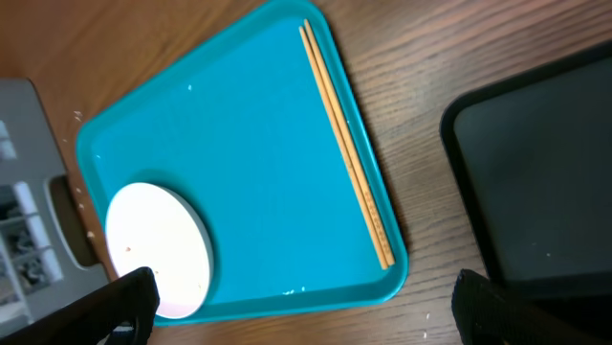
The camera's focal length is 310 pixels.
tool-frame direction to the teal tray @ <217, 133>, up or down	down
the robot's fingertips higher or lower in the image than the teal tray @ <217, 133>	lower
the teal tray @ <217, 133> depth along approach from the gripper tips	26.9 cm
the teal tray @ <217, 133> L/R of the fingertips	left
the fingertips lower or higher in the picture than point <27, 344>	higher
